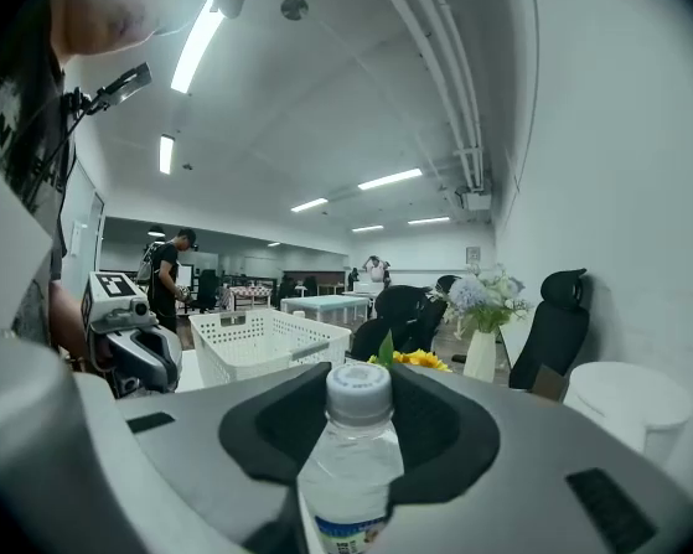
### Would you say the point at 355,148 or the point at 233,118 is farther from the camera? Reply in plain English.
It's the point at 355,148.

### Camera-to-point at 459,289 range? Round it. Reply in plain English.
Roughly 0.3 m from the viewpoint.

### Looking at this photo, what's the depth of the point at 303,267? Round it. Reply in plain English.
6.4 m from the camera.

### The point at 303,267 from the point at 233,118, distance? Round it. Reply in plain English.
Approximately 4.7 m.

### Need depth of the point at 415,148 from the camera. Round it. Reply in plain English.
The depth is 3.0 m.

### Give the 3D distance separating the point at 459,289 and the point at 415,148. Round it. Reply in plain English.
Approximately 3.9 m.

